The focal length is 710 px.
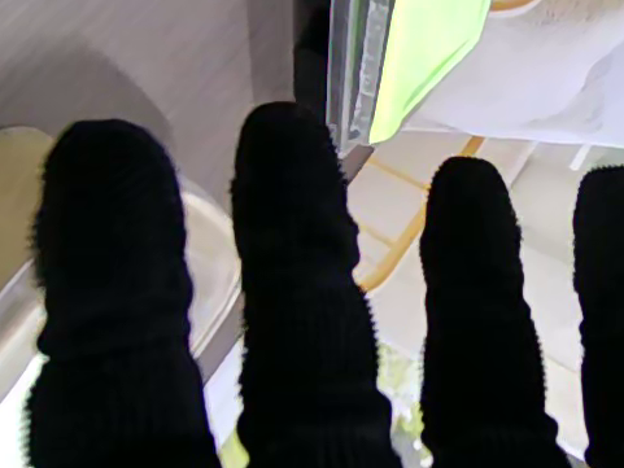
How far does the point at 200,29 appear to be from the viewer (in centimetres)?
30.5

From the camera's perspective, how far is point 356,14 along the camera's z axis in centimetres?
32.0

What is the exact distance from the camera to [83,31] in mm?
252

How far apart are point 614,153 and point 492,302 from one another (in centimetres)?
44.7

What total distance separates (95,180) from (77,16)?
0.601 feet

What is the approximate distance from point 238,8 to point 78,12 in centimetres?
9.0

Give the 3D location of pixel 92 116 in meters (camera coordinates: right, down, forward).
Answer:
(-0.079, -0.045, 0.282)

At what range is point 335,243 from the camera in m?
0.089

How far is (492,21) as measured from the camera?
0.586 m

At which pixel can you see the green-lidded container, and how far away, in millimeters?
(408,20), 330 millimeters

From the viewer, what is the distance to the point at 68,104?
0.268 metres

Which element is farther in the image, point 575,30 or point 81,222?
point 575,30

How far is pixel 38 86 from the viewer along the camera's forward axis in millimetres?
251

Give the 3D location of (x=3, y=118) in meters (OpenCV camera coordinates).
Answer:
(-0.096, -0.038, 0.246)

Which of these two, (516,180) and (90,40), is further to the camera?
(516,180)

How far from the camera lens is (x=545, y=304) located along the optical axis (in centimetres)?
48.0

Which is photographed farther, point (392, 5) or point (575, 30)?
point (575, 30)
